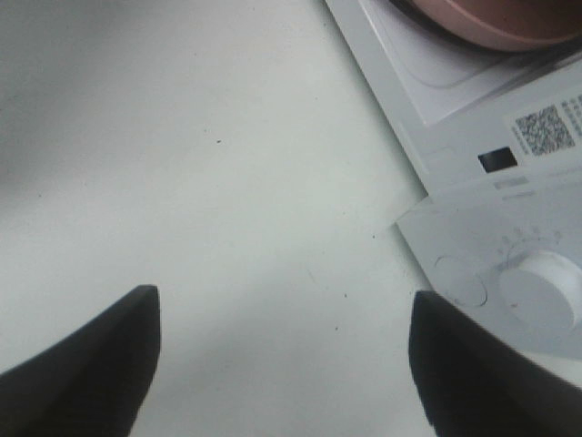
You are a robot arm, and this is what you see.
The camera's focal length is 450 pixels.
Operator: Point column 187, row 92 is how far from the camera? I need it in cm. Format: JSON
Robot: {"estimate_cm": 26.3}
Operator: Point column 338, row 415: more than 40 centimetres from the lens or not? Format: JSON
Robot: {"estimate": false}
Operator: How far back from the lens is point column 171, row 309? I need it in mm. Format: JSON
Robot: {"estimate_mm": 243}
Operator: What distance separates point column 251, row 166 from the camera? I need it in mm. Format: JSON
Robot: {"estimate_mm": 272}
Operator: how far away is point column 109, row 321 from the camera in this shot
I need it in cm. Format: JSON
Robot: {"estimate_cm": 9.2}
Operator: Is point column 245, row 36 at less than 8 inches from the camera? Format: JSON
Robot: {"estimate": false}
